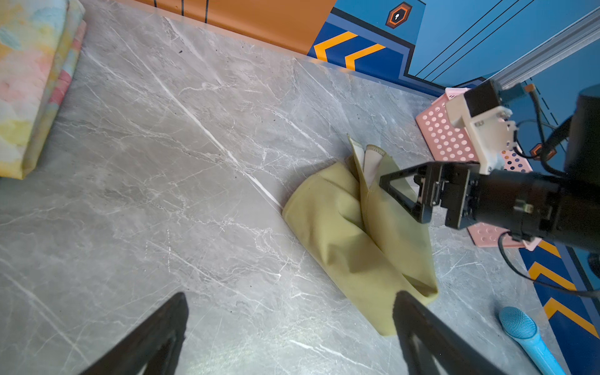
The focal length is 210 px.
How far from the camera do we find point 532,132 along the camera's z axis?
1.869ft

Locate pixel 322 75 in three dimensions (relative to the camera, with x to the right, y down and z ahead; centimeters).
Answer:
(5.8, -20.5, 42.1)

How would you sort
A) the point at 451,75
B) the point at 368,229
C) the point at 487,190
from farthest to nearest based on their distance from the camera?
the point at 451,75 → the point at 368,229 → the point at 487,190

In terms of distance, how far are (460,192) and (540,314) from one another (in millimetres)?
555

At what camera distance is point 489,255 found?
47.3 centimetres

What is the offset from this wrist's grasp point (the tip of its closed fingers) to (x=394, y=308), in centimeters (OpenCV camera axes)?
(4.7, 0.4, 0.4)

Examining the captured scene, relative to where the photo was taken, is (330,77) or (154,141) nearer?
(154,141)

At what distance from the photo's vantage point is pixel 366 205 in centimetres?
31.8

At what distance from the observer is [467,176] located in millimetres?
219

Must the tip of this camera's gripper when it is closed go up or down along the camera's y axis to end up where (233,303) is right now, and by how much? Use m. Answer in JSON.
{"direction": "down", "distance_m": 0.070}

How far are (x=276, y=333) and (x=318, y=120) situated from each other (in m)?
0.303

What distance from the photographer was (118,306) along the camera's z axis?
188 mm

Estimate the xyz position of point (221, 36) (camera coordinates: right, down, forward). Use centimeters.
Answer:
(-11.7, -22.5, 34.0)

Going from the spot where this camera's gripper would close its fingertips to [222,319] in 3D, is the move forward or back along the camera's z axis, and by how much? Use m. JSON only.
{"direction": "forward", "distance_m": 0.123}

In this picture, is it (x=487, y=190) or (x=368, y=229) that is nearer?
(x=487, y=190)

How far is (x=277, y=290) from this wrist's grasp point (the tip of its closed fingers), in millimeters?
171

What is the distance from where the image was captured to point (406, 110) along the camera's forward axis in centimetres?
52.0

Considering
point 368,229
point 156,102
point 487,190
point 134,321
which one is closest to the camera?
point 134,321

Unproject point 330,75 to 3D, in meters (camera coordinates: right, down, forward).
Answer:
(0.076, -0.209, 0.432)

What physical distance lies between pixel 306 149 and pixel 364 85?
0.818 feet

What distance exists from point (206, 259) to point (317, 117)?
275 mm

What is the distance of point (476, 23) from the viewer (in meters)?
0.453

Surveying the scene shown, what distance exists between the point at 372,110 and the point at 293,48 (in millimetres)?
206

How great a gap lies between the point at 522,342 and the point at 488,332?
0.176ft

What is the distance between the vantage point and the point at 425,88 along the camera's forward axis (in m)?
0.618

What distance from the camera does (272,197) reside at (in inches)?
11.32
